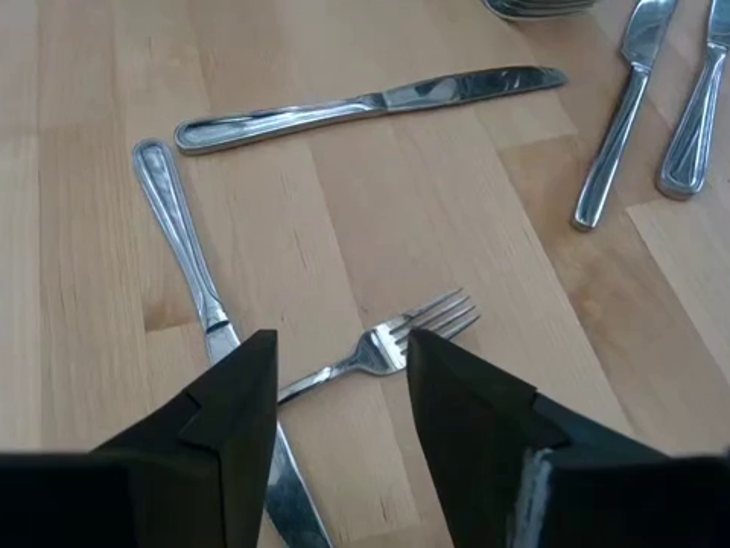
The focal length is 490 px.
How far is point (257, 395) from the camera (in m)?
0.077
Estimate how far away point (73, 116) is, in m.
0.271
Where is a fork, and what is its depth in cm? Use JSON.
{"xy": [444, 317], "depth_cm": 21.8}
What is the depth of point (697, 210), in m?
0.236
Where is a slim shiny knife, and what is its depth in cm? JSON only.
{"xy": [212, 134], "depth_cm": 25.9}
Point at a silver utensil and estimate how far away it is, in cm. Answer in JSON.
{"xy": [688, 157], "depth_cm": 24.6}
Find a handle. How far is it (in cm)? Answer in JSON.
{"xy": [599, 177], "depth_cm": 24.3}
